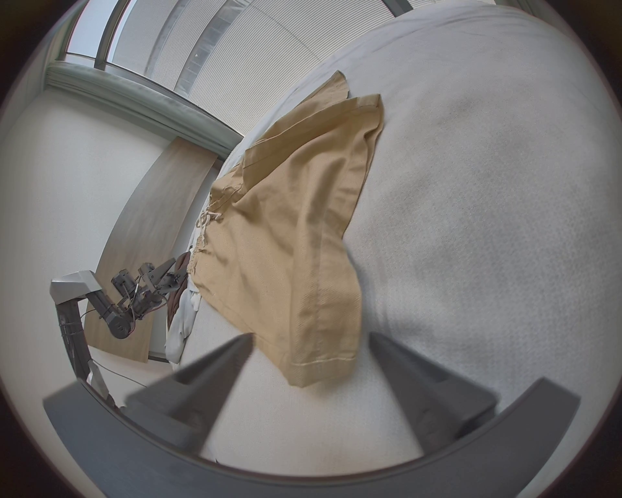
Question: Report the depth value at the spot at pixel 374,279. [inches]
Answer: 3.6 inches

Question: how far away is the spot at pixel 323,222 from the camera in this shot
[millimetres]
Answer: 108 millimetres

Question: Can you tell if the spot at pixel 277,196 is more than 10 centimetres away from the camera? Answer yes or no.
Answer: yes

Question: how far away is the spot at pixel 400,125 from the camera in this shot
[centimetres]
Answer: 10.8 centimetres

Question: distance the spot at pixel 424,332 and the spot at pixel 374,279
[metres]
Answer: 0.039 metres

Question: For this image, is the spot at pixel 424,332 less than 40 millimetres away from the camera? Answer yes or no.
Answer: no

